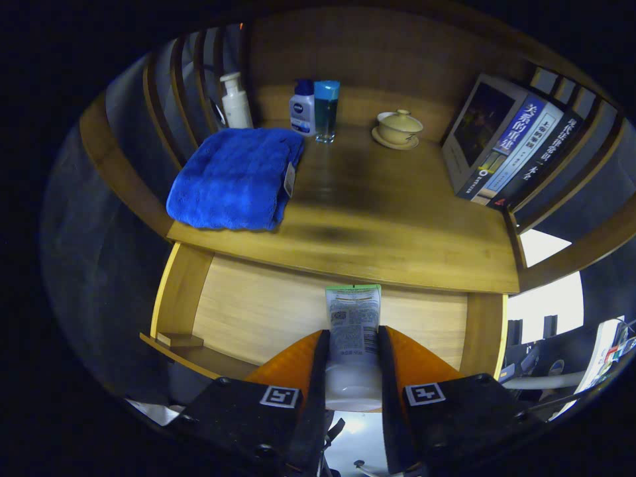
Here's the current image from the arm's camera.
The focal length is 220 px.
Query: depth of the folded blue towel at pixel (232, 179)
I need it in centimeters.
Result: 27.4 cm.
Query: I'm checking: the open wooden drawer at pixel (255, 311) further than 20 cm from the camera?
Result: Yes.
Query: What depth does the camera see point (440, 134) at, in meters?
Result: 0.384 m.
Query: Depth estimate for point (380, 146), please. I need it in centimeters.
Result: 38.8 cm.
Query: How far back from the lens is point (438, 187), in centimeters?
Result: 32.9 cm.
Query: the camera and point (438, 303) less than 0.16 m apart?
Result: No.
